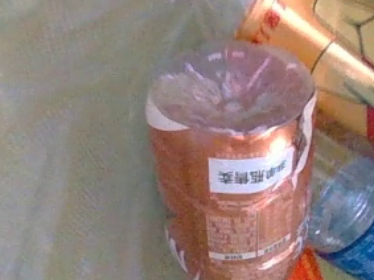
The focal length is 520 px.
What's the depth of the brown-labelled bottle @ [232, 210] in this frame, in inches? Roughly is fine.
About 7 inches from the camera.

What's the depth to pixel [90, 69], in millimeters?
It's roughly 239 millimeters from the lens.

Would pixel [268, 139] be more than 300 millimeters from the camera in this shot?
No.

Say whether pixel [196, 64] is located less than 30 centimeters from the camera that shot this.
Yes.

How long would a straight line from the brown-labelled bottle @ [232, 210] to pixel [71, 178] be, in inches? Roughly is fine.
Straight line: 4 inches.

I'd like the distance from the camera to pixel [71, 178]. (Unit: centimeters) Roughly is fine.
Roughly 24 centimeters.

